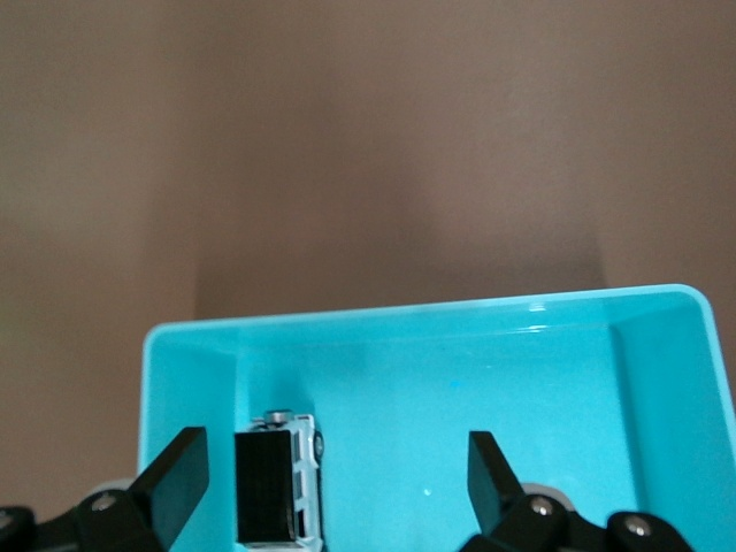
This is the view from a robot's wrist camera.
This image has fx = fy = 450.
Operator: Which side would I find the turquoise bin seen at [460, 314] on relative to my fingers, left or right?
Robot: right
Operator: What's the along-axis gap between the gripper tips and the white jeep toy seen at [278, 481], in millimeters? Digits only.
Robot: 124
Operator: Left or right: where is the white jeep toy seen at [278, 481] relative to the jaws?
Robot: left
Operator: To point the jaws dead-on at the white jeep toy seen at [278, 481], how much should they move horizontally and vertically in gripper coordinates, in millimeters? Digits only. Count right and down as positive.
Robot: [-50, 92]
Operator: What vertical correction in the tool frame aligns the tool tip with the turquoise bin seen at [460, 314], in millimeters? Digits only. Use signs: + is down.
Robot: -26
